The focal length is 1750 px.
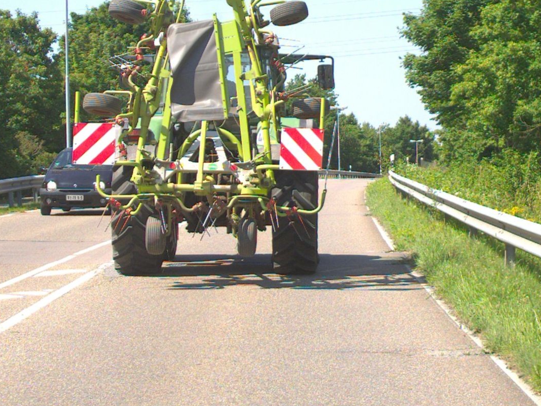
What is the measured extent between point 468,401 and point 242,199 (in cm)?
751

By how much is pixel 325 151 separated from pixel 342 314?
7.03 ft

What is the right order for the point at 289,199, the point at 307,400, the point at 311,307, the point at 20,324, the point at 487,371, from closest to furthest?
1. the point at 307,400
2. the point at 487,371
3. the point at 20,324
4. the point at 311,307
5. the point at 289,199

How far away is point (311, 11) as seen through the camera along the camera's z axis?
18.0 metres

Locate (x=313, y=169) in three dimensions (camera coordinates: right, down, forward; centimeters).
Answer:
(41, -33, 1689)

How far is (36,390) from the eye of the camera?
10.6 meters

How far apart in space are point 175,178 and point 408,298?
2715mm

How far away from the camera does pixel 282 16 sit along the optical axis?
18.2 metres

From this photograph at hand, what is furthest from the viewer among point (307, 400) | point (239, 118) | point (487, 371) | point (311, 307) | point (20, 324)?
point (239, 118)

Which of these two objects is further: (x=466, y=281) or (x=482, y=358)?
(x=466, y=281)

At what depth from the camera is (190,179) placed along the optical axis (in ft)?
61.1

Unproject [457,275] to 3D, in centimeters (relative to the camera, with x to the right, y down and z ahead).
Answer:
(193, 75, 1811)

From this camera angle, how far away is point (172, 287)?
1793 centimetres

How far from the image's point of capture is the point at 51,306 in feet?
52.0

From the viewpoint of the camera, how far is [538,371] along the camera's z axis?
36.5ft

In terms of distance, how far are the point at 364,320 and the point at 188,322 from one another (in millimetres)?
1496

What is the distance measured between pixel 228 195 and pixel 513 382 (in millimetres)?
8513

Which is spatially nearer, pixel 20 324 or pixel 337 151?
pixel 20 324

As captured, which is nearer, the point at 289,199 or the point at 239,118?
the point at 289,199

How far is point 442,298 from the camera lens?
54.7 feet

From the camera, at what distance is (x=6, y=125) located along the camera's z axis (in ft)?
201

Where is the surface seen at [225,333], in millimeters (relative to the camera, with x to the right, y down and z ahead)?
(-356, 1016, 13727)

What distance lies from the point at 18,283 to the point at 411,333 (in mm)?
5859
